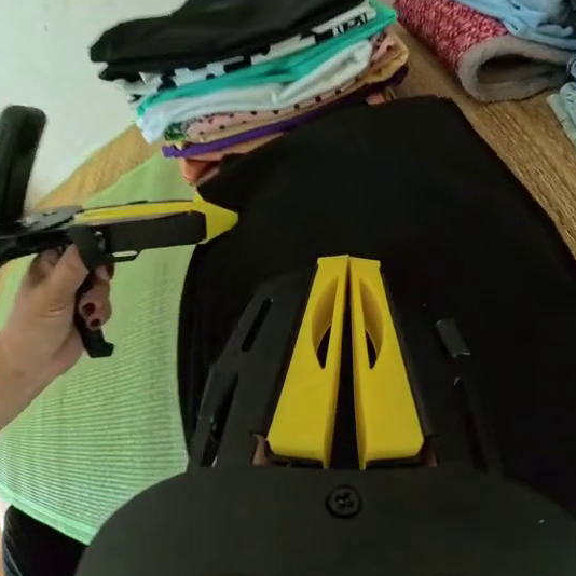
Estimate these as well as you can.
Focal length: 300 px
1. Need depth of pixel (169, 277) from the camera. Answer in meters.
0.450 meters.
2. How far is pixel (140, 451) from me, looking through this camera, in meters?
0.342 meters.
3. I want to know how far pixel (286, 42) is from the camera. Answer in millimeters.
253 millimeters.
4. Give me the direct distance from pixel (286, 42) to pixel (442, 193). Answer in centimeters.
22.7 centimeters.
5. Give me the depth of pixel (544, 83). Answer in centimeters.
28.1 centimeters.
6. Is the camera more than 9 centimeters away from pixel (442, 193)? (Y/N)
Y.
